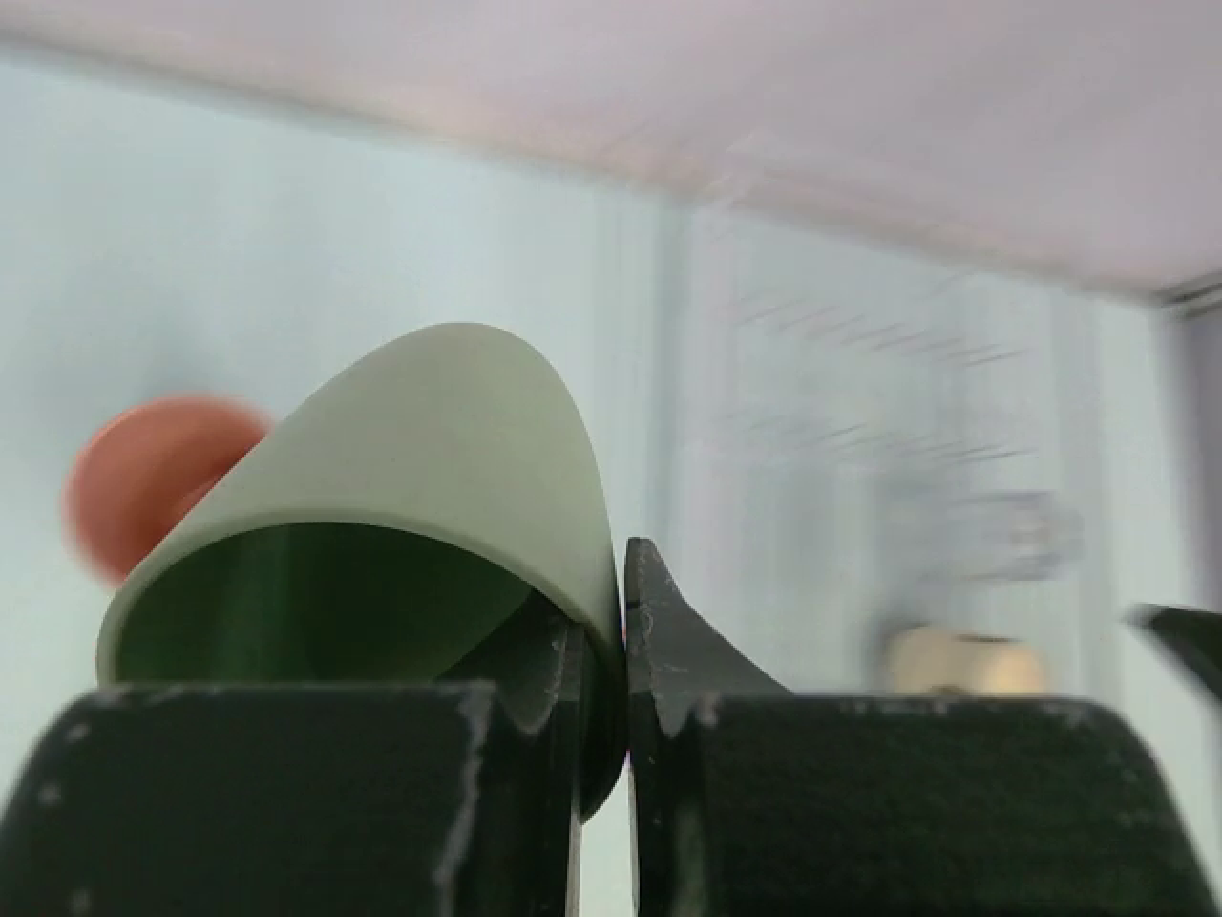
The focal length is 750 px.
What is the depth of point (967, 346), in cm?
68.1
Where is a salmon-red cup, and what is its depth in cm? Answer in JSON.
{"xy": [159, 457], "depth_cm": 32.3}
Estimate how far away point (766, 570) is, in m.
0.571
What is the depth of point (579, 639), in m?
0.094
